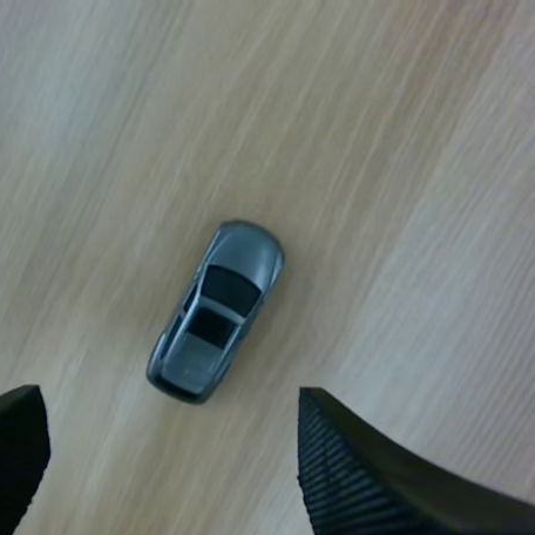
Measured from the camera, the grey car is 0.156 m away.
Measured across, the grey car comes to 0.025 m.
The estimated length of the grey car is 0.067 m.
